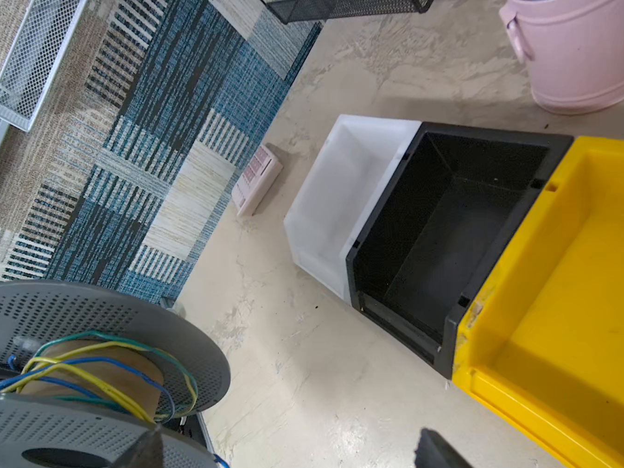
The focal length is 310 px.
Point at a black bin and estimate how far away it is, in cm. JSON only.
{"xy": [469, 180], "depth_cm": 32.7}
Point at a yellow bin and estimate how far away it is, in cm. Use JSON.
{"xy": [599, 340], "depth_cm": 22.6}
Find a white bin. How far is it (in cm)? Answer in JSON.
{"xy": [367, 143], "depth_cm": 39.5}
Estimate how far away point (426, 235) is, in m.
0.343
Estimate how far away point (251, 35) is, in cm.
64.3
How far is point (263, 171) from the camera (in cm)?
58.4
